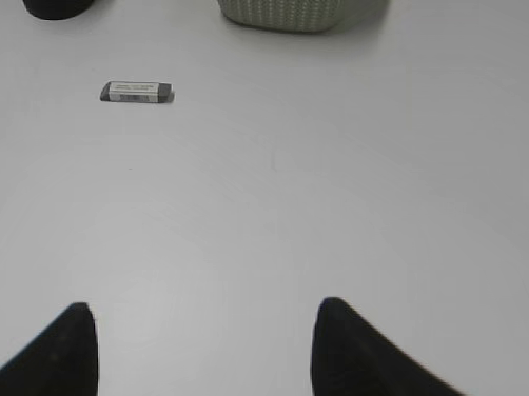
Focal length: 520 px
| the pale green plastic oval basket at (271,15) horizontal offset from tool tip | right: 6.7 centimetres |
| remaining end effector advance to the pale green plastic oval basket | 41.4 centimetres |
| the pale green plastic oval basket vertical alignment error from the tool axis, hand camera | up: 5.8 centimetres |
